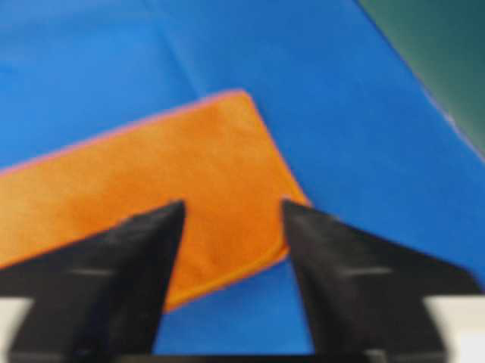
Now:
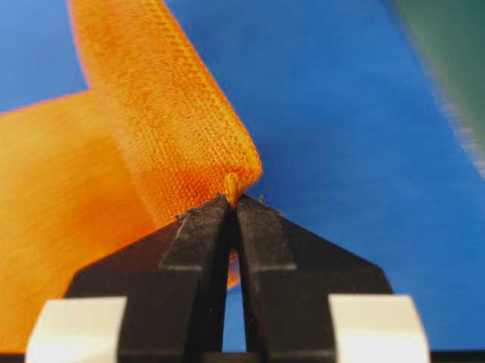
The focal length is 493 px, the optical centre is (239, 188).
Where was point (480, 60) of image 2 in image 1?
[461, 61]
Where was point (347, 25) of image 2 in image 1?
[343, 49]
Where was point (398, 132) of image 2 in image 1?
[397, 126]
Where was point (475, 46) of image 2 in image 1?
[455, 51]
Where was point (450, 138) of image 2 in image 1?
[443, 126]
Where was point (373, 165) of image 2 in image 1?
[379, 154]
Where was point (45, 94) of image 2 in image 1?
[104, 131]
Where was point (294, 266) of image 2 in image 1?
on the gripper
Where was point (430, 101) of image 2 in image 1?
[421, 99]
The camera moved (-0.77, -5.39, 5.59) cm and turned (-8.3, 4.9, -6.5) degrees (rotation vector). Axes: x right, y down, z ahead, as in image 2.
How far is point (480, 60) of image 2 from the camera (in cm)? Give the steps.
Match in image 1: (461, 61)
Lens distortion: small
Corrected for the turn = (461, 61) rotated by (8.3, -4.9, 6.5) degrees = (438, 12)
Parallax in y = 12 - 60 = -48 px
Pixels from centre = 12 - 188 = -176 px
Depth = (focal length × move down - pixels from centre × move ahead) / parallax = (493 × (-5.39) - (-176) × 5.59) / (-48) = (-2657.27 - (-983.84)) / (-48) = -1673.43 / (-48) = 34.9 cm
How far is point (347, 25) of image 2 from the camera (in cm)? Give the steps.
Match in image 1: (343, 49)
Lens distortion: small
Corrected for the turn = (343, 49) rotated by (8.3, -4.9, 6.5) degrees = (323, -18)
Parallax in y = -18 - 25 = -43 px
Pixels from centre = -18 - 188 = -206 px
Depth = (focal length × move down - pixels from centre × move ahead) / parallax = (493 × (-5.39) - (-206) × 5.59) / (-43) = (-2657.27 - (-1151.54)) / (-43) = -1505.73 / (-43) = 35.0 cm
